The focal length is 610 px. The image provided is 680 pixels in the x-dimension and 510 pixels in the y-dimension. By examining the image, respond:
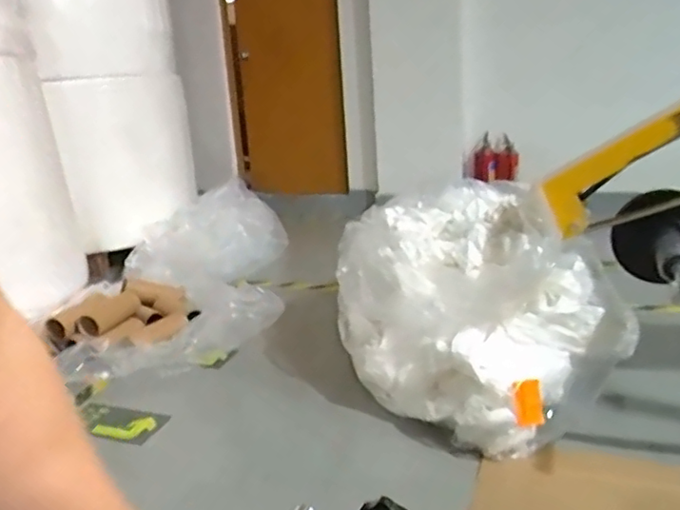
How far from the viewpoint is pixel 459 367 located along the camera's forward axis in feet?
4.74

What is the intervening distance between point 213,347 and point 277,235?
3.474ft

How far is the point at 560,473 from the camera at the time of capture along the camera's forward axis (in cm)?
131.1

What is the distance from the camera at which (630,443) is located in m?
1.43

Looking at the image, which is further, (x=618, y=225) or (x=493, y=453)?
(x=618, y=225)

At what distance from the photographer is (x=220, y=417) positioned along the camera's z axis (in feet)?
5.49

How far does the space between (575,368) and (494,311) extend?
0.29 meters

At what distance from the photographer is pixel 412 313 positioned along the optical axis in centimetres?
156.3

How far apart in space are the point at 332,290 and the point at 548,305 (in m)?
1.31

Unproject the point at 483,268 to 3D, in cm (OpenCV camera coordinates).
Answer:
(37.3, 3.6, 157.4)

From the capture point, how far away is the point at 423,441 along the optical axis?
1479 millimetres

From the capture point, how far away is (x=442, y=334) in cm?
146.3

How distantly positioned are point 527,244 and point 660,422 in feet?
1.80

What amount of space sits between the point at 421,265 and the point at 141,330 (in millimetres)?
1016

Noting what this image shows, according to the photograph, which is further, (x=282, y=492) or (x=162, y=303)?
(x=162, y=303)

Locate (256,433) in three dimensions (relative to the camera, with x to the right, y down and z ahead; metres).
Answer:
(-0.224, 0.478, 1.624)

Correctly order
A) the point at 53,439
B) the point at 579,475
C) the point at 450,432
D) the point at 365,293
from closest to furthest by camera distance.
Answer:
the point at 53,439 < the point at 579,475 < the point at 450,432 < the point at 365,293

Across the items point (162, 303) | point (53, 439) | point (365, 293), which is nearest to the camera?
point (53, 439)

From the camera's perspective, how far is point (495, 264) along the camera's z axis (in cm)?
157.5

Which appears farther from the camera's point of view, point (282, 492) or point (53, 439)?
point (282, 492)

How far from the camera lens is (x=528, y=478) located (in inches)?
51.89

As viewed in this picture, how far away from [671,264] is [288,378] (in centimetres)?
108.3

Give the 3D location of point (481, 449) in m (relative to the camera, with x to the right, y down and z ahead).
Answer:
(0.322, 0.442, 1.375)
